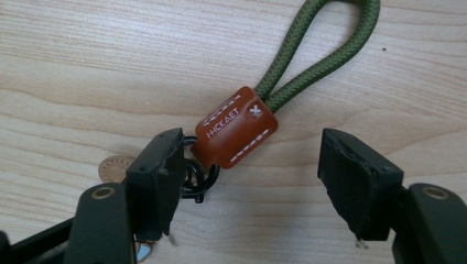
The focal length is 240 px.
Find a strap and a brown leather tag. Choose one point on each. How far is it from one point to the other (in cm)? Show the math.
Strap: at (340, 56), depth ≈ 10.2 cm
Brown leather tag: at (236, 129), depth ≈ 10.4 cm
Offset across the image ≈ 5.4 cm
Depth offset = 10.4 − 10.2 = 0.2 cm
Distance = √(offset across the image² + depth offset²) = √(5.4² + 0.2²) = 5.4 cm
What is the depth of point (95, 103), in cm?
11.8
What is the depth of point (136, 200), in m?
0.068
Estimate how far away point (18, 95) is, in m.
0.119
